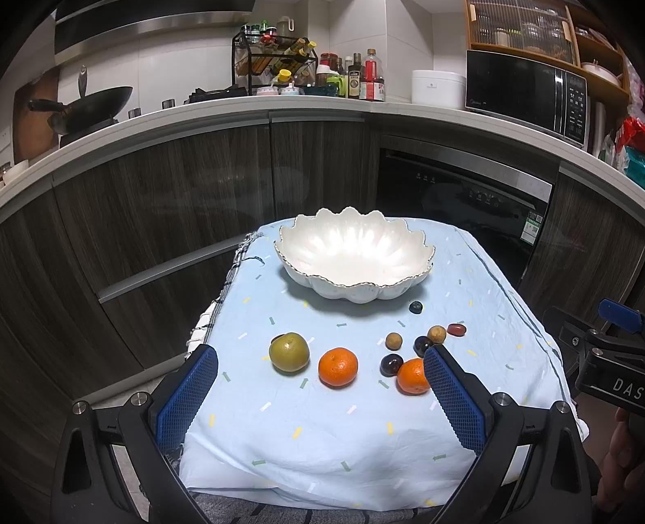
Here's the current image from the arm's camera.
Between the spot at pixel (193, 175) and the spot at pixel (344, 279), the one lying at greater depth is the spot at pixel (193, 175).
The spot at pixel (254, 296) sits 406 millimeters from the camera.
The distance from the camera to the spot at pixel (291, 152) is 677 millimeters.
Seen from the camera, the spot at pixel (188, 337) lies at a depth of 717 millimeters.
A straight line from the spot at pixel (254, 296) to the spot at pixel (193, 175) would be 367 millimeters long.
